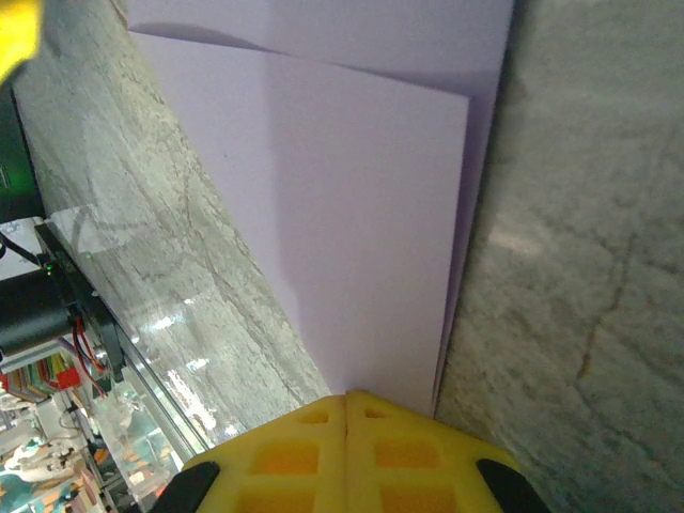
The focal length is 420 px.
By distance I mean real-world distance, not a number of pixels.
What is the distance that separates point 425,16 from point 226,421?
169 mm

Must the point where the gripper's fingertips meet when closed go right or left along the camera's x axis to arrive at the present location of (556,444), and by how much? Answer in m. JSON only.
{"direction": "right", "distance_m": 0.029}

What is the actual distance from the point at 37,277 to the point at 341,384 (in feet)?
1.188

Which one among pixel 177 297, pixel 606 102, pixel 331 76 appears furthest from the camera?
pixel 177 297

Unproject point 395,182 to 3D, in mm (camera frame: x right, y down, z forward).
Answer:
(8, -11, 62)

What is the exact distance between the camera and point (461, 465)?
0.062m

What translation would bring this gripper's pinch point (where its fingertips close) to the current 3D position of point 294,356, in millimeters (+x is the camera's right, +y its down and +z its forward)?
(-14, -10, 15)

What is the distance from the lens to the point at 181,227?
138 mm

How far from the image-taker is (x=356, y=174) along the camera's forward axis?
6.8 cm

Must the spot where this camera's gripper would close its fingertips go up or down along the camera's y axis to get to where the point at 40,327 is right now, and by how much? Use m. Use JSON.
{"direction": "down", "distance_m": 0.023}

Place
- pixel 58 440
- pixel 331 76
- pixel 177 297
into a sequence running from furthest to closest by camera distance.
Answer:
1. pixel 58 440
2. pixel 177 297
3. pixel 331 76

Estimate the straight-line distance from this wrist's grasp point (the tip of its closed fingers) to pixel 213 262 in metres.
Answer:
0.063

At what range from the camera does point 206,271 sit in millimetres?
134

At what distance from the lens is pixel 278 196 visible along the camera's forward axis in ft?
0.286

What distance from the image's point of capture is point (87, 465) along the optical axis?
3.536m

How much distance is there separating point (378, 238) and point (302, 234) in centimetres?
2.1

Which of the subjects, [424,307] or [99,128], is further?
[99,128]

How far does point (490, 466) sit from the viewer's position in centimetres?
6.1

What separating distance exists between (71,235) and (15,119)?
92 mm

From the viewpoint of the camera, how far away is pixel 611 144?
1.65 inches

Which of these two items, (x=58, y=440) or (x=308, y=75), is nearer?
(x=308, y=75)

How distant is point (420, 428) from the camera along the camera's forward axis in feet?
0.243

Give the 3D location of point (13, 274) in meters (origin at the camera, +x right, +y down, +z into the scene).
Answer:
(-0.321, 0.017, 0.402)

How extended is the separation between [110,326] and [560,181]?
0.335m

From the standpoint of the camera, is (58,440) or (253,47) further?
(58,440)

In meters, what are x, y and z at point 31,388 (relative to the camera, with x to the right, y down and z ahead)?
(-0.650, 0.274, 0.860)

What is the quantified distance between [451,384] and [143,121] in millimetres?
122
